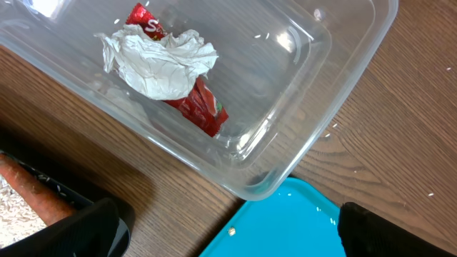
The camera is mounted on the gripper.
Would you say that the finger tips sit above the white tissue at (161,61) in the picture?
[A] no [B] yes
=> A
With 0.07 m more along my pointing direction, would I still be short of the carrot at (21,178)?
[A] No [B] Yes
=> B
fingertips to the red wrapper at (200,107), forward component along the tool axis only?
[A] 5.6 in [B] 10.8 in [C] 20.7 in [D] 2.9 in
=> A
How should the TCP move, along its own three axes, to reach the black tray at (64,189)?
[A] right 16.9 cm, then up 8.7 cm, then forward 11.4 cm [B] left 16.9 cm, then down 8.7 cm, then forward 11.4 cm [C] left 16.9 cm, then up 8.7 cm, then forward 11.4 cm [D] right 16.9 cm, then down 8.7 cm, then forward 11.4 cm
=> B
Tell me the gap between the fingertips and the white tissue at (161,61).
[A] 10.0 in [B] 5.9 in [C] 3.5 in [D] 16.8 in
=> B
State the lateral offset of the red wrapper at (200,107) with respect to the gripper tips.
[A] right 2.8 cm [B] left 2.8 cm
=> B
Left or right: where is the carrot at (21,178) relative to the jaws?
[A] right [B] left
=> B
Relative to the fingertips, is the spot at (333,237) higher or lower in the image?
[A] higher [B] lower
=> B
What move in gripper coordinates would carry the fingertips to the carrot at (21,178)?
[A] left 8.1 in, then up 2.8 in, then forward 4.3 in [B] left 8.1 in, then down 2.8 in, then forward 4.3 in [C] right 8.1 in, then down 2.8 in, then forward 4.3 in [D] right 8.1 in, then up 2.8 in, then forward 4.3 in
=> B
